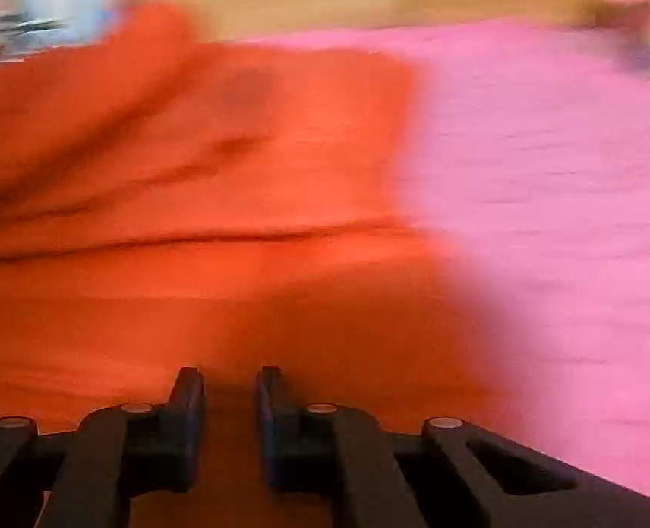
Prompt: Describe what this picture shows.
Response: A black two-jawed gripper points toward a rumpled orange cloth lying on a pink fabric-like surface, with the view somewhat blurred.

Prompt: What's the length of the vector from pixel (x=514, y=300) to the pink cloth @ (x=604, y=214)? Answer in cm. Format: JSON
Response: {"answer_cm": 8.5}

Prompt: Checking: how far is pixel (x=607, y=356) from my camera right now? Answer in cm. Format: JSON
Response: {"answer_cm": 19.4}

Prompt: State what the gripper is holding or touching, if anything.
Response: The gripper's jaws are open with nothing visibly held between them.

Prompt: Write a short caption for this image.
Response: Gripper over orange and pink fabric

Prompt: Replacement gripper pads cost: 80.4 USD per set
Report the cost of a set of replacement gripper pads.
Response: A set of replacement gripper pads costs 80.4 USD.

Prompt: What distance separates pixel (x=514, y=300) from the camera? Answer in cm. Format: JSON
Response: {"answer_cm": 22.1}

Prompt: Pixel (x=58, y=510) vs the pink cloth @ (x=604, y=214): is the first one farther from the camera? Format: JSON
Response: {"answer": false}

